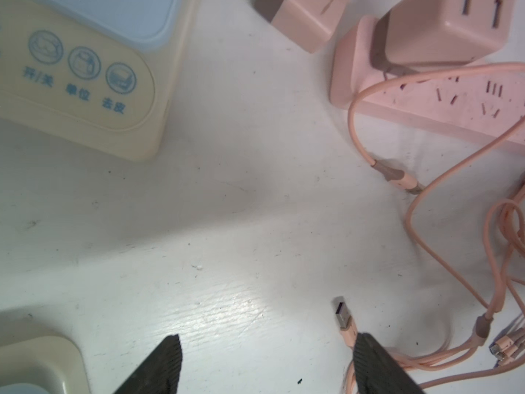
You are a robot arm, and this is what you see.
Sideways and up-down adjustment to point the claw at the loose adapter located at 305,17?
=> 19 mm to the right and 113 mm up to line up with the loose adapter located at 305,17.
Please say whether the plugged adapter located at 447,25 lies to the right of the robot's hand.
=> yes
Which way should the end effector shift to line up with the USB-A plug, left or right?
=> It's right for the USB-A plug.
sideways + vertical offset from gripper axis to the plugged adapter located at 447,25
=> The in-plane displacement from the gripper axis to the plugged adapter located at 447,25 amounts to 73 mm to the right and 105 mm up.
